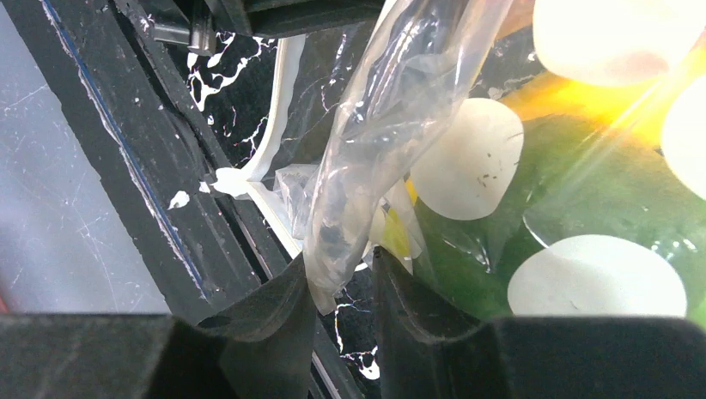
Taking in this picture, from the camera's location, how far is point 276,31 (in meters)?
0.125

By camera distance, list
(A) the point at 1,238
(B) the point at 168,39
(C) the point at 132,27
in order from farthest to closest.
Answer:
(A) the point at 1,238 → (C) the point at 132,27 → (B) the point at 168,39

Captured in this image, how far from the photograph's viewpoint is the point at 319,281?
0.404 feet

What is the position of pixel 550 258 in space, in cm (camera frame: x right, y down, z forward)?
(6.9, 2.1, 13.1)

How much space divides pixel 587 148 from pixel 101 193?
0.398 metres

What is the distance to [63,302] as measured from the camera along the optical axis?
44.4cm

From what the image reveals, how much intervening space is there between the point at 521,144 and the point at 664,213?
1.86 inches

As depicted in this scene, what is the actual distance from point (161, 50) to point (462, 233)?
27.0cm

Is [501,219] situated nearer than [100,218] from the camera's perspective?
Yes

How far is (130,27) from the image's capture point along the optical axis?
11.70 inches

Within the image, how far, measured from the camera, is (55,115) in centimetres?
36.4

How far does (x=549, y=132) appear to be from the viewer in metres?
0.126

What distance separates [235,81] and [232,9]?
166 mm

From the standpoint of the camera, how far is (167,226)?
32.4cm

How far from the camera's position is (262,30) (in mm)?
122

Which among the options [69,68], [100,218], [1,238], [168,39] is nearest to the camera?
[168,39]

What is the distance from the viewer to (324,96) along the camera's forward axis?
22.7cm

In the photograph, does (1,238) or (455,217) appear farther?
(1,238)

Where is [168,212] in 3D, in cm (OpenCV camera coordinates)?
(-16.0, 1.1, 32.1)

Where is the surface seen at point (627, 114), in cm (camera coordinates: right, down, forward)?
(8.6, -2.7, 11.7)

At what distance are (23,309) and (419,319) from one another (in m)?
0.643

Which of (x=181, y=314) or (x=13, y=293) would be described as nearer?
(x=181, y=314)

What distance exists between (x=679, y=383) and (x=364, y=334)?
0.239m
